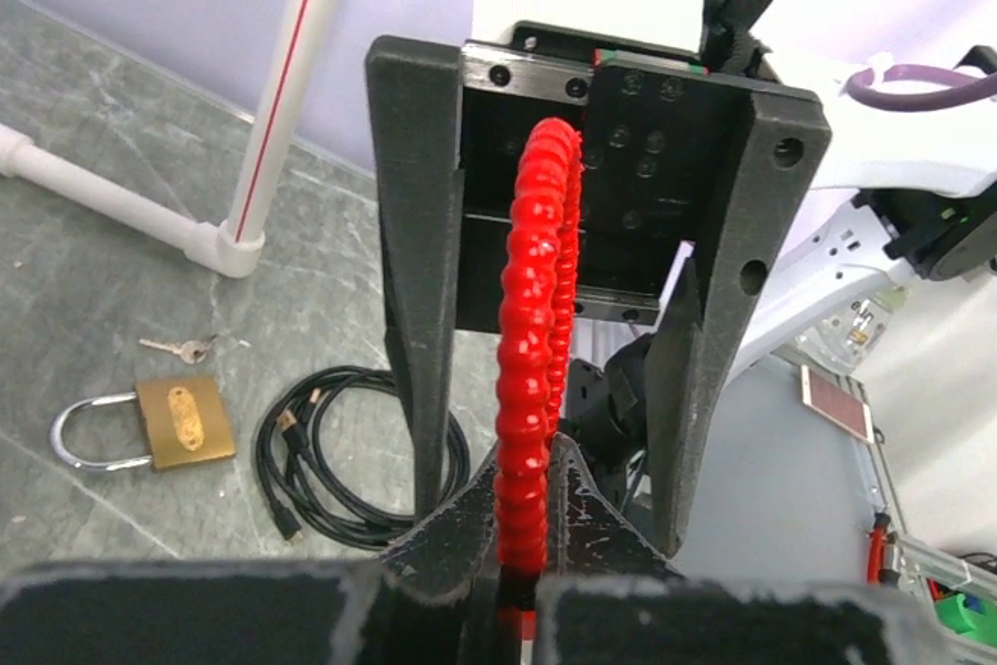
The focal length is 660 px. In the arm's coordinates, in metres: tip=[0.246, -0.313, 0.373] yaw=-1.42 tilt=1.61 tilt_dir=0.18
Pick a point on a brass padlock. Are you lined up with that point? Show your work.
Brass padlock: at (180, 402)
Going straight down, the gripper lands: below the picture
Gap right in the picture ≈ -0.114 m
Gap up in the picture ≈ 0.195 m
Picture right, in the arm's axes = (cos(yaw), sin(yaw)) = (cos(-1.42), sin(-1.42)) = (0.150, -0.989)
Picture up, in the arm's axes = (-sin(yaw), cos(yaw)) = (0.989, 0.150)
Move = gap right * picture right + gap up * picture up = -0.114 * (0.150, -0.989) + 0.195 * (0.989, 0.150) = (0.176, 0.142) m
Target = tip + move = (0.246, -0.313) + (0.176, 0.142) = (0.422, -0.171) m
Length of the move = sqrt(0.176^2 + 0.142^2) = 0.226 m
Lined up (within 0.02 m)? 0.226 >= 0.02, so no
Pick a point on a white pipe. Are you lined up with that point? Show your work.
White pipe: at (291, 52)
Going straight down, the gripper lands: below the picture
Gap right in the picture ≈ -0.121 m
Gap up in the picture ≈ 0.314 m
Picture right, in the arm's axes = (cos(yaw), sin(yaw)) = (cos(-1.42), sin(-1.42)) = (0.150, -0.989)
Picture up, in the arm's axes = (-sin(yaw), cos(yaw)) = (0.989, 0.150)
Move = gap right * picture right + gap up * picture up = -0.121 * (0.150, -0.989) + 0.314 * (0.989, 0.150) = (0.292, 0.167) m
Target = tip + move = (0.246, -0.313) + (0.292, 0.167) = (0.538, -0.146) m
Length of the move = sqrt(0.292^2 + 0.167^2) = 0.336 m
Lined up (within 0.02 m)? 0.336 >= 0.02, so no
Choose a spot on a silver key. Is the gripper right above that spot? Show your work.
Silver key: at (189, 350)
Going straight down, the gripper lands: below the picture
Gap right in the picture ≈ -0.127 m
Gap up in the picture ≈ 0.250 m
Picture right, in the arm's axes = (cos(yaw), sin(yaw)) = (cos(-1.42), sin(-1.42)) = (0.150, -0.989)
Picture up, in the arm's axes = (-sin(yaw), cos(yaw)) = (0.989, 0.150)
Move = gap right * picture right + gap up * picture up = -0.127 * (0.150, -0.989) + 0.250 * (0.989, 0.150) = (0.228, 0.163) m
Target = tip + move = (0.246, -0.313) + (0.228, 0.163) = (0.474, -0.150) m
Length of the move = sqrt(0.228^2 + 0.163^2) = 0.280 m
Lined up (within 0.02 m)? 0.280 >= 0.02, so no
